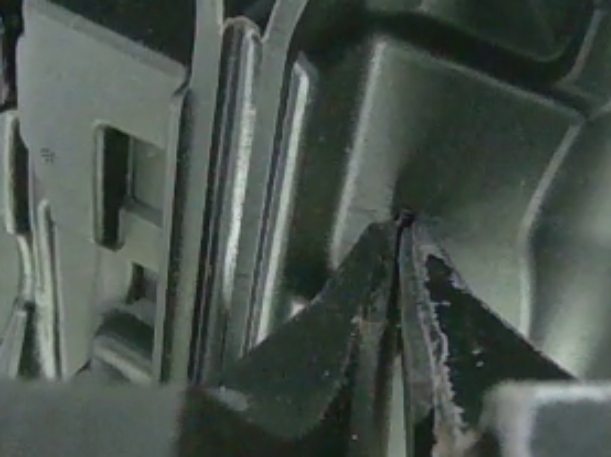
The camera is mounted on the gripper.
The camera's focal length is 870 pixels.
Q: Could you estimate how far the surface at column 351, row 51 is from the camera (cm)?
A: It's 13.9 cm away.
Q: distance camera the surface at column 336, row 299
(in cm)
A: Depth: 10.6 cm.
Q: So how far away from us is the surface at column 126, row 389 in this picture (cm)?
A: 3.6 cm, roughly.
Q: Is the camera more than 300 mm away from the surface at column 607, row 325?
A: no
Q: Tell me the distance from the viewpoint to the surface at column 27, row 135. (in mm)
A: About 182 mm from the camera.
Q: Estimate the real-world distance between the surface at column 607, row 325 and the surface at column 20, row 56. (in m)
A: They're about 0.119 m apart.
